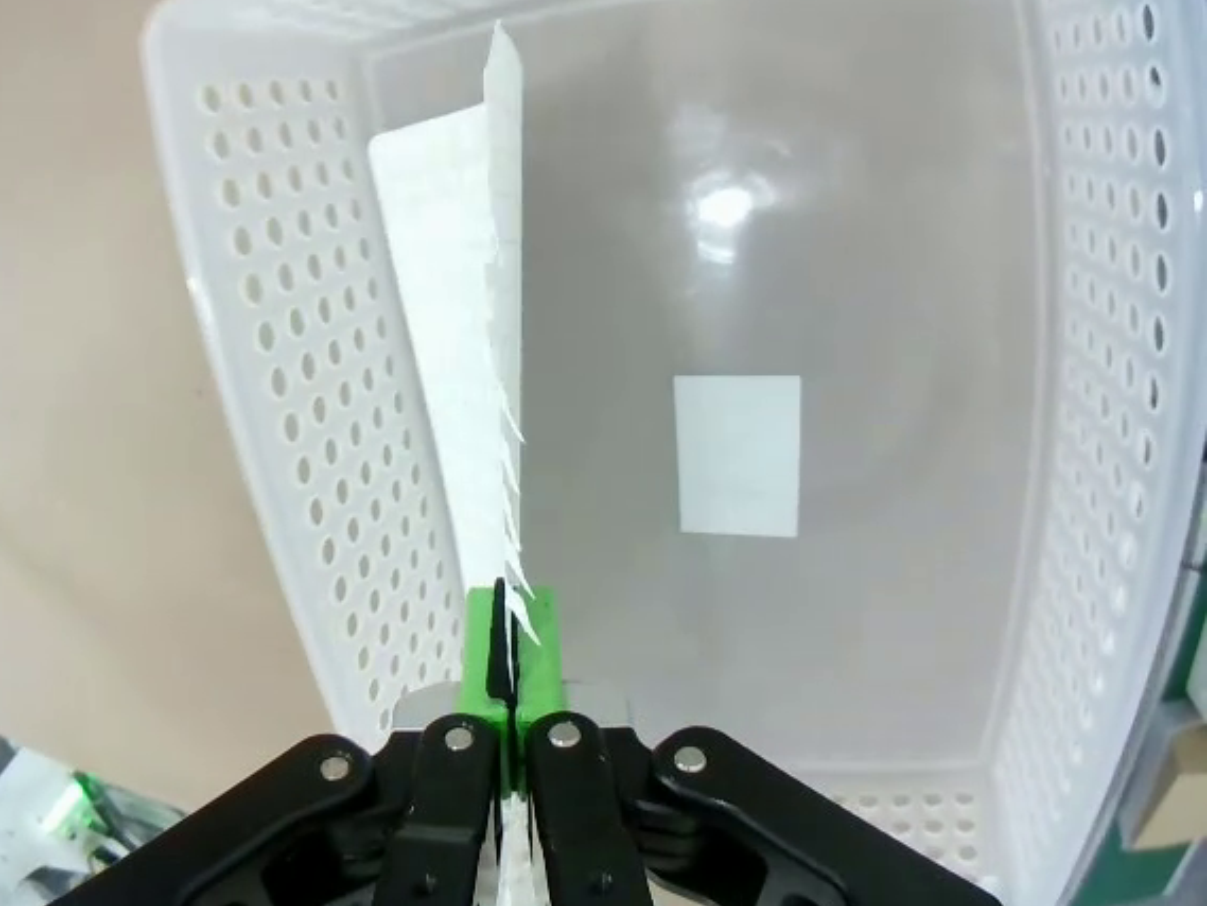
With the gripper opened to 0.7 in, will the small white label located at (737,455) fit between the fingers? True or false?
false
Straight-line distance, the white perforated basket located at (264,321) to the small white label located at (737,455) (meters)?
around 0.133 m
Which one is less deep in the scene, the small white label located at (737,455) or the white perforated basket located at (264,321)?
the white perforated basket
